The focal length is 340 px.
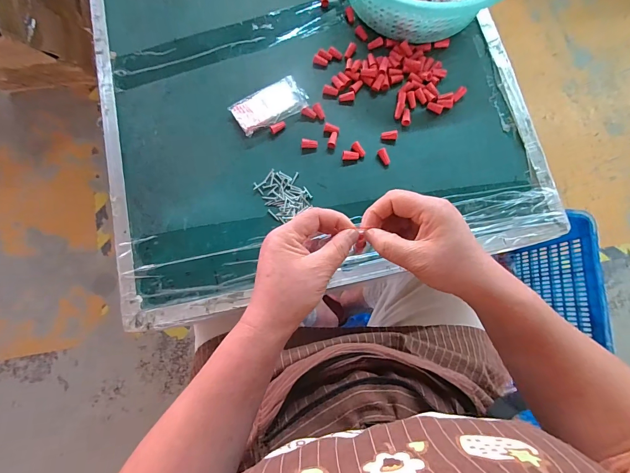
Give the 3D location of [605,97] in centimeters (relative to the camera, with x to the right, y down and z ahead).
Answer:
(118.3, -56.4, 138.0)

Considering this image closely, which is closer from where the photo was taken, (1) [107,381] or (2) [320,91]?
(2) [320,91]

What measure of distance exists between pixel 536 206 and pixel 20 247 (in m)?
1.512

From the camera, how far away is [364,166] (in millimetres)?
478

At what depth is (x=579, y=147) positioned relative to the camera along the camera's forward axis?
1.351m

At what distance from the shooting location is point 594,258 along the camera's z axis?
2.917 feet

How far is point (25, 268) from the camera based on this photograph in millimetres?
1175

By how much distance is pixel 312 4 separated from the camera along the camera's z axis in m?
0.539

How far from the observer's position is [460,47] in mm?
524

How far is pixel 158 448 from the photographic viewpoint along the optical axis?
0.839 feet

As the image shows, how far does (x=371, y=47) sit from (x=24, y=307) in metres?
1.362

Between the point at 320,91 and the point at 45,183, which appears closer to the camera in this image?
the point at 320,91

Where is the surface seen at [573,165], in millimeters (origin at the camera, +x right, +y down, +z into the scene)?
(1031, -283, 1351)

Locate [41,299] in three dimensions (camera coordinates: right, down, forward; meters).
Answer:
(-0.937, 0.215, 1.164)

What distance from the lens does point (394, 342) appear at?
456 mm

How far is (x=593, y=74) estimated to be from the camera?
4.598ft

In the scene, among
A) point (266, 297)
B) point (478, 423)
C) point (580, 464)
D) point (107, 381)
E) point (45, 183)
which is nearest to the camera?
point (580, 464)

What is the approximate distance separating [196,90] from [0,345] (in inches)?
47.80

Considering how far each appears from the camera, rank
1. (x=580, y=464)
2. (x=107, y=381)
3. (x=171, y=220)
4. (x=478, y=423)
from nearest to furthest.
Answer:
(x=580, y=464) < (x=478, y=423) < (x=171, y=220) < (x=107, y=381)

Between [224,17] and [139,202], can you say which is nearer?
[139,202]

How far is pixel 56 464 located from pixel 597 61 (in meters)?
2.443

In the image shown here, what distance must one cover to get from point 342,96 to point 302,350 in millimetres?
363

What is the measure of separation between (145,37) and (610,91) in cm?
172.5
